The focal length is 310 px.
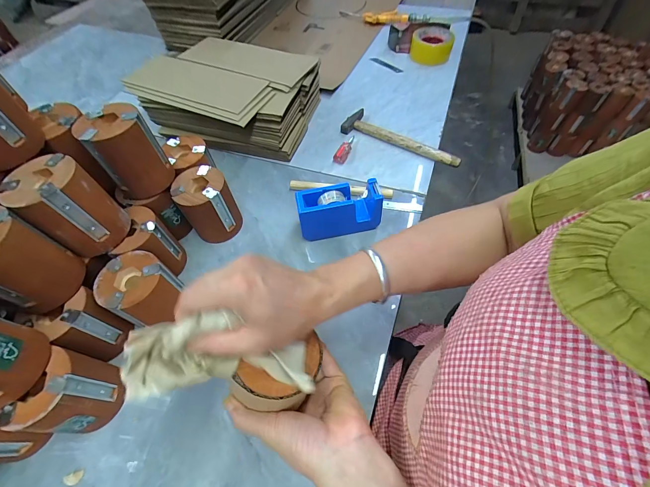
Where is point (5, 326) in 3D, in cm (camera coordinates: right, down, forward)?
(-29.8, 7.7, 28.6)

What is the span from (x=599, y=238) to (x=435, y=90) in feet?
2.134

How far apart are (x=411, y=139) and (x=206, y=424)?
56.1 centimetres

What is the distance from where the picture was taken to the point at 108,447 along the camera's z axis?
14.12 inches

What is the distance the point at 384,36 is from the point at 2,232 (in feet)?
2.734

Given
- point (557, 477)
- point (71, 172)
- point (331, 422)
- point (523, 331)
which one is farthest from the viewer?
point (71, 172)

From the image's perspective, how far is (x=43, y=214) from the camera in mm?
314

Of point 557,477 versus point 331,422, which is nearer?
point 557,477

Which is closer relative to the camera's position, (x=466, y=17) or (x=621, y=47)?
(x=466, y=17)

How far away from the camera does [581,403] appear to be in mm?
131

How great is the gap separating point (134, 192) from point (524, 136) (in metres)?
1.500

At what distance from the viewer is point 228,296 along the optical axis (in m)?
0.241

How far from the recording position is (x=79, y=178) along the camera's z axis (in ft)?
1.092

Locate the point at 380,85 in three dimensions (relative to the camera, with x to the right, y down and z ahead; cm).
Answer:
(12.5, -35.8, 69.4)

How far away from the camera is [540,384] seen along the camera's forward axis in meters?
0.142

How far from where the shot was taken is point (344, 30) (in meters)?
0.814

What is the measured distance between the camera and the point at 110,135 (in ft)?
1.156

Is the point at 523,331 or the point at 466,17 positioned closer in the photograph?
the point at 523,331

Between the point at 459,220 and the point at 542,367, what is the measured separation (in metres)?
0.184

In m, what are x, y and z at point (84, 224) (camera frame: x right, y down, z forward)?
(-0.273, -0.022, 0.349)

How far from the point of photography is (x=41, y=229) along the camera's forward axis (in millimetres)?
332

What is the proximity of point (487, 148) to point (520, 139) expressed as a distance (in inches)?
5.19

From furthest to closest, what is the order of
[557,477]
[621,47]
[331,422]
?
[621,47]
[331,422]
[557,477]
